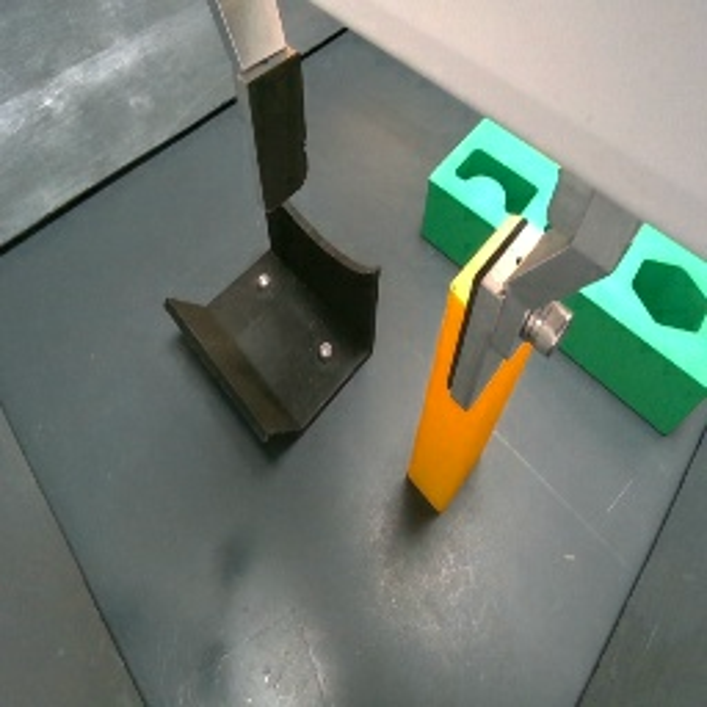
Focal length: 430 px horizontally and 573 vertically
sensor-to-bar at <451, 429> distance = 22.8 cm
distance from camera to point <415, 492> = 29.8 cm
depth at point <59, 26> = 40.1 cm
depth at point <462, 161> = 37.1 cm
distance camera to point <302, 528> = 28.7 cm
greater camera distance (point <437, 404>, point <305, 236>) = Point <305, 236>
